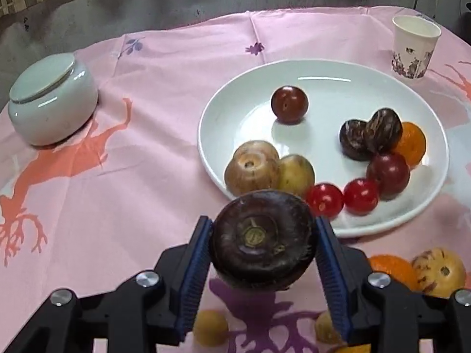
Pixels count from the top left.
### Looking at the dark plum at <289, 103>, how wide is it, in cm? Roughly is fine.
4 centimeters.

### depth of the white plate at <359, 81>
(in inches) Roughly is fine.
14 inches.

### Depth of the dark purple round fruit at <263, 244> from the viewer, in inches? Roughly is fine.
4 inches.

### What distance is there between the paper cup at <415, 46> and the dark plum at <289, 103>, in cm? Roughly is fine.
20 centimeters.

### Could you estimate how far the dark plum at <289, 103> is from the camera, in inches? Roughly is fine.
12 inches.

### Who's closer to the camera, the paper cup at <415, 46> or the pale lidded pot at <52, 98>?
The pale lidded pot.

